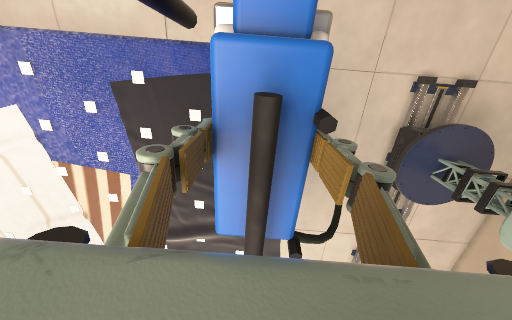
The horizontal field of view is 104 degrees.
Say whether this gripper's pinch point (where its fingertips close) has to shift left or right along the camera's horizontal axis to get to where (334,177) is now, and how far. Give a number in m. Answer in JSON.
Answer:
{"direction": "right", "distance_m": 0.051}

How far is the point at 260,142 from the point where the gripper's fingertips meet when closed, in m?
0.04

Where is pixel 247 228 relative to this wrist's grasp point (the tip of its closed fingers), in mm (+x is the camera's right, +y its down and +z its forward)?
(-16, 86, 8)

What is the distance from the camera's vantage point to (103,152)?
485 millimetres

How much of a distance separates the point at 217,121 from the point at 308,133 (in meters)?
0.08

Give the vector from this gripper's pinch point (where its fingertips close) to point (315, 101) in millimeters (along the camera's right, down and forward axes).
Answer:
(44, -34, -26)

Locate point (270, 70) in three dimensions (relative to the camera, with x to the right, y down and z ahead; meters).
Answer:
(0.012, -0.072, 0.163)

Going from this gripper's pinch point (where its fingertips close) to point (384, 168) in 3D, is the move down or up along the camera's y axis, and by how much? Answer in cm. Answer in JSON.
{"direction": "down", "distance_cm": 2.1}

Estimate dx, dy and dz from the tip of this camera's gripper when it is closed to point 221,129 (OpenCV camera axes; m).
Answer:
(-0.039, -0.013, -0.012)

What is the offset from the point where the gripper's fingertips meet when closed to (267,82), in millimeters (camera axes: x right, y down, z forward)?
(3, -49, -32)

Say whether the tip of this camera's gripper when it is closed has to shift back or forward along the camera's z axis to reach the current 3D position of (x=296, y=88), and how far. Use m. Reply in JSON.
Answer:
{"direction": "back", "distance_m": 0.031}

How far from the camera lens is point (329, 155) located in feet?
0.53

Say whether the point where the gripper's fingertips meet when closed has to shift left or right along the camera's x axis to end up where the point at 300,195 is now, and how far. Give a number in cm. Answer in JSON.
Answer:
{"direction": "right", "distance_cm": 4.2}

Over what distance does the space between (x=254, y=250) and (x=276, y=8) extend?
0.744ft

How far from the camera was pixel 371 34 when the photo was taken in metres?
1.09

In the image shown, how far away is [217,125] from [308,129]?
8.4cm

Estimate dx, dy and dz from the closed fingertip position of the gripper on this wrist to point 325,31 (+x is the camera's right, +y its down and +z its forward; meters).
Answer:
(0.063, -0.113, 0.003)

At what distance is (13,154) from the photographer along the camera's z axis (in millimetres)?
494

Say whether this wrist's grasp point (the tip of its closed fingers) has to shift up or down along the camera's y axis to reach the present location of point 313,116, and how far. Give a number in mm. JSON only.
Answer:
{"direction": "up", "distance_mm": 23}

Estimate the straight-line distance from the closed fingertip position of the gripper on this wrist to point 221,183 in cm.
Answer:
6.2
